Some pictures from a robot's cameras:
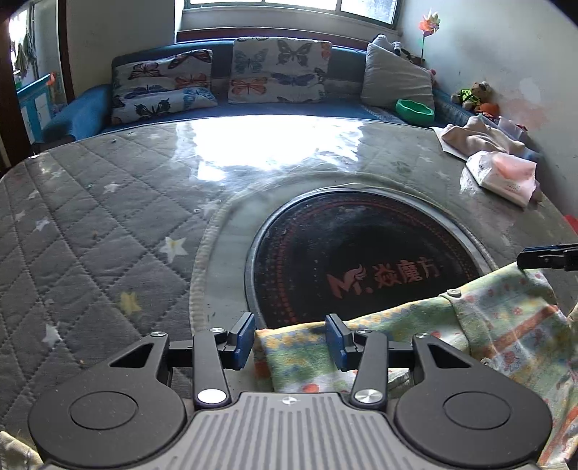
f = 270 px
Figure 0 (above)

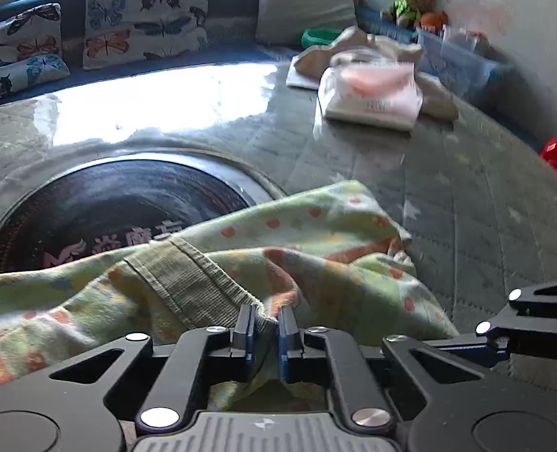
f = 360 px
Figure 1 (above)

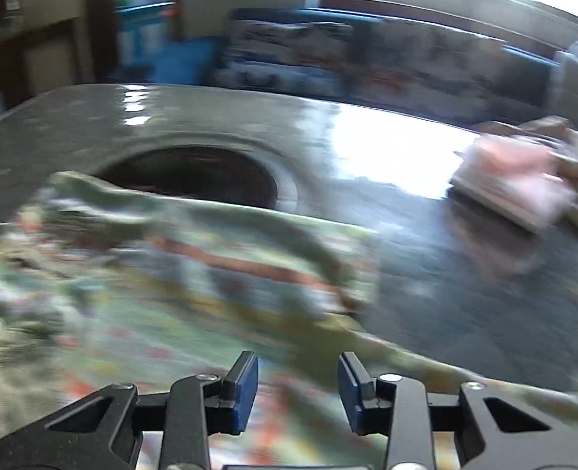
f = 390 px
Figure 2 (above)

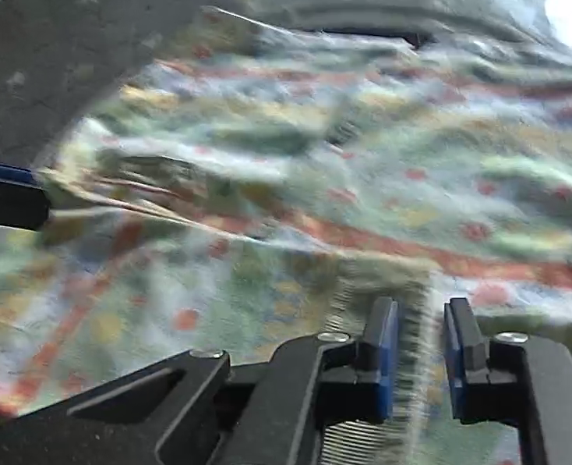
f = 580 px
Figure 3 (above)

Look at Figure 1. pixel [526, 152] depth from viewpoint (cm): 48
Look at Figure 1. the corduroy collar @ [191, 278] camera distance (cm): 18
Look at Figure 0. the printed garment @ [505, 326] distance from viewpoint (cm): 17
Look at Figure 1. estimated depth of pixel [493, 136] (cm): 50
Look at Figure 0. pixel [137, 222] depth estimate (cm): 23
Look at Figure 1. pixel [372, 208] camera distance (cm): 28
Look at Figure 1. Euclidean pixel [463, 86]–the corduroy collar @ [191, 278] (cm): 165
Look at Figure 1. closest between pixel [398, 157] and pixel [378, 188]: pixel [378, 188]
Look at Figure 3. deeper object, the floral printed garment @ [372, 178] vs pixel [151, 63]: pixel [151, 63]
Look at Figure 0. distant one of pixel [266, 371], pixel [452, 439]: pixel [266, 371]
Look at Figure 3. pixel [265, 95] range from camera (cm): 34
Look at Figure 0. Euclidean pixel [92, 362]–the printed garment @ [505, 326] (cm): 33
